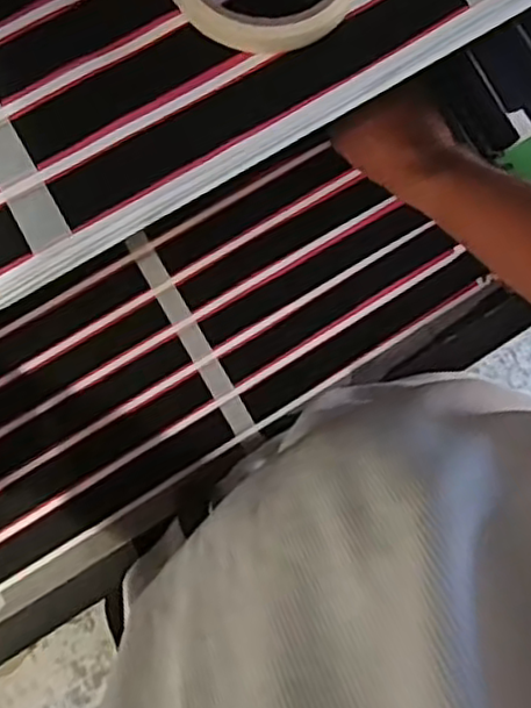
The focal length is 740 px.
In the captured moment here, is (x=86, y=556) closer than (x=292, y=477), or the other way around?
(x=292, y=477)

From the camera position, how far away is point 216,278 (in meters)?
0.62

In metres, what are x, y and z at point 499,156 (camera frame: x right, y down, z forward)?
(0.194, -0.166, 0.609)

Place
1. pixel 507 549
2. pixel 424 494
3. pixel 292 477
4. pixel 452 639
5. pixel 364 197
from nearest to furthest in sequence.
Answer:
pixel 452 639, pixel 507 549, pixel 424 494, pixel 292 477, pixel 364 197

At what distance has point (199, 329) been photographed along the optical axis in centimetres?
62.4

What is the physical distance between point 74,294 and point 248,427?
0.599 feet

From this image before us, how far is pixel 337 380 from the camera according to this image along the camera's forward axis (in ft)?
2.15

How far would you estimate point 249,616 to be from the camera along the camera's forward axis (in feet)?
1.14

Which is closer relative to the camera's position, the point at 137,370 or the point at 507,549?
the point at 507,549

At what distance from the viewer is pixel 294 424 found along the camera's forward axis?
0.58 meters

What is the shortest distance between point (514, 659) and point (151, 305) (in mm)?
422

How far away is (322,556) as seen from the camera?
34.1 cm

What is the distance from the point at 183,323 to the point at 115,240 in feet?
0.98

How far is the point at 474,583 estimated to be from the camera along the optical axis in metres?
0.28

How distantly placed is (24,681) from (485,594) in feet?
4.40

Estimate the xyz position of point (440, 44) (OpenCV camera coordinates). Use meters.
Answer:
(0.084, -0.146, 0.333)

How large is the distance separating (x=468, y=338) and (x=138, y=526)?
0.31 metres

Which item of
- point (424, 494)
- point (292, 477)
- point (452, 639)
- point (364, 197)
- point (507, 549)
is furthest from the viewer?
point (364, 197)

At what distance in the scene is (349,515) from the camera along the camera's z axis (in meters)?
0.35

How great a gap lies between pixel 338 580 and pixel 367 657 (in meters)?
0.04

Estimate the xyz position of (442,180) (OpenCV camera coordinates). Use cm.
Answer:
(11.7, -11.6, 48.6)

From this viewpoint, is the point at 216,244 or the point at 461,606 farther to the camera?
the point at 216,244

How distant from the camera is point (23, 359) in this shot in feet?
2.04
